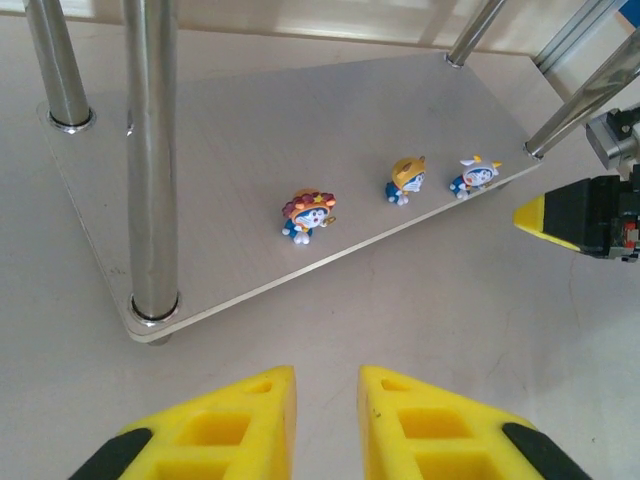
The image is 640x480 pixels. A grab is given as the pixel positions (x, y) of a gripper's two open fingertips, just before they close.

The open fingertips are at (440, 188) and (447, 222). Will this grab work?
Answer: No

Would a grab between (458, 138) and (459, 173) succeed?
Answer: No

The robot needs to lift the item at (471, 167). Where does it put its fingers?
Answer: [[441, 178], [492, 186]]

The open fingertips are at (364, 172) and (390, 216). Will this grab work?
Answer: No

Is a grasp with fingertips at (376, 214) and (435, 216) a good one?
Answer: No

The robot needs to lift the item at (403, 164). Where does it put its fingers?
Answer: [[383, 166], [412, 207]]

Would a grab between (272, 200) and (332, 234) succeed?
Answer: Yes

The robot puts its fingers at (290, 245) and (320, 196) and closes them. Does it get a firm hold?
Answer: Yes

